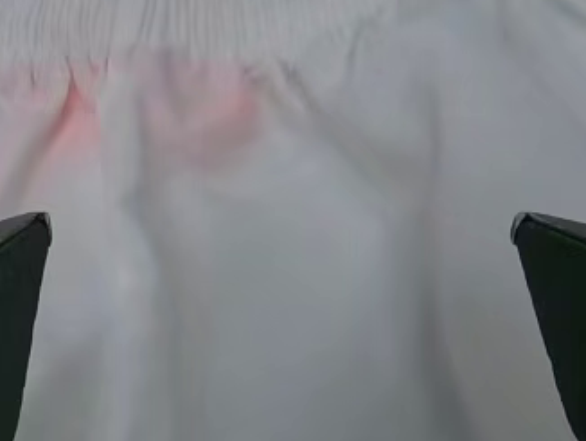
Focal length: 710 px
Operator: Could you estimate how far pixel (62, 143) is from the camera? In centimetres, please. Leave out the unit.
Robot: 19.5
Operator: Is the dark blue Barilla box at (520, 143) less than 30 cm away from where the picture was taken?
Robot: Not found.
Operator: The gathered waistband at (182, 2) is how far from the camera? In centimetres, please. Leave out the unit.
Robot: 21.7
